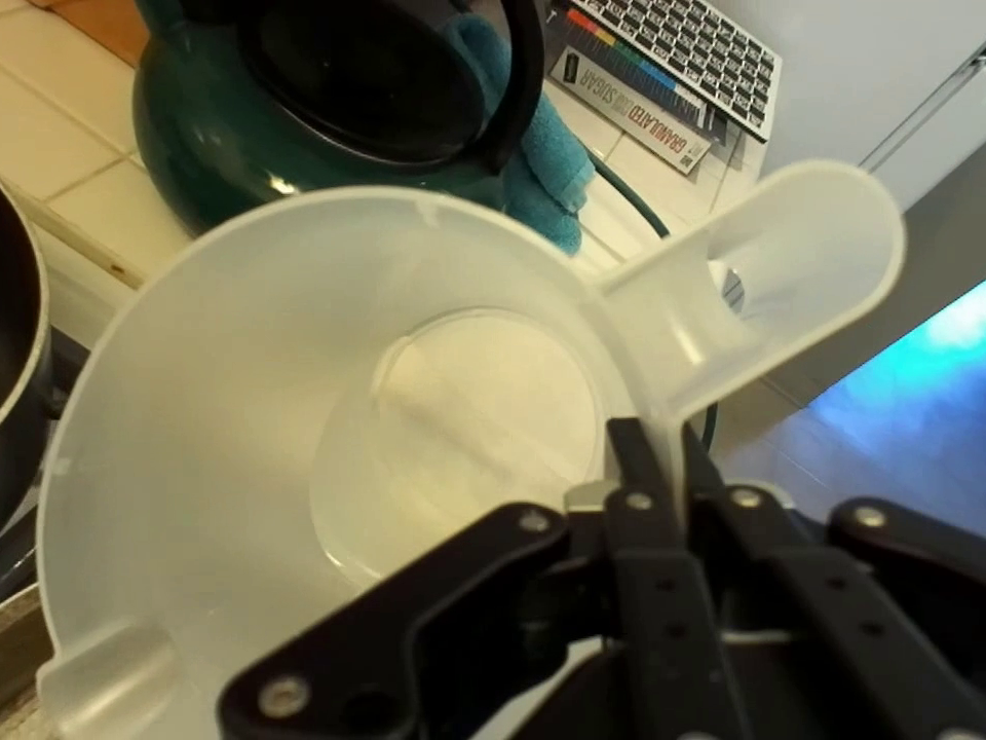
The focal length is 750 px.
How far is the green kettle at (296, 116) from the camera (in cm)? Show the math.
True span ≈ 20.7 cm
Opposite edges: (134, 116), (531, 116)
Apparent span = 531 − 134 = 397 px
Depth = focal length × true span / apparent span = 750 × 20.7 / 397 = 39.1 cm
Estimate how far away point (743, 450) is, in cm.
208.8
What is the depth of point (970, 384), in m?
3.06
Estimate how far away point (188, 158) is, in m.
0.38
